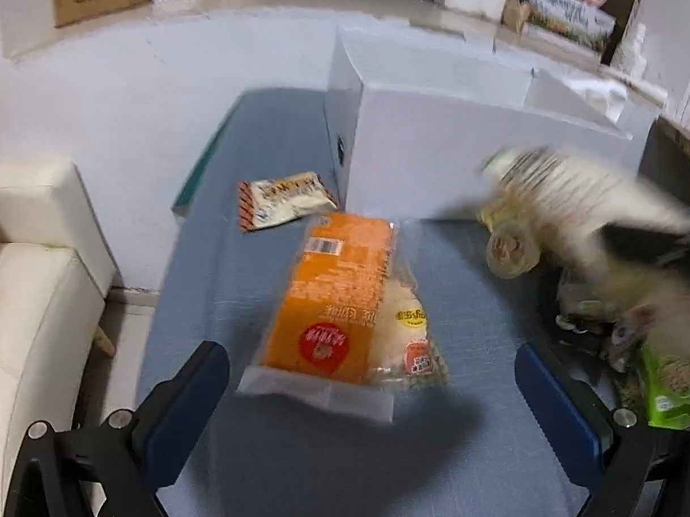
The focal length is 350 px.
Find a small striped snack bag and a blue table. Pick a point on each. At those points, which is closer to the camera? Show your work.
Small striped snack bag: at (285, 199), depth ≈ 27.4 cm
Blue table: at (324, 485), depth ≈ 14.6 cm
Comparison: 14.6 < 27.4
Closer: blue table
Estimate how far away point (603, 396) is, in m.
0.201
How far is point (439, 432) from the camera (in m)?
0.176
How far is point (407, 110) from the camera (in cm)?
22.3
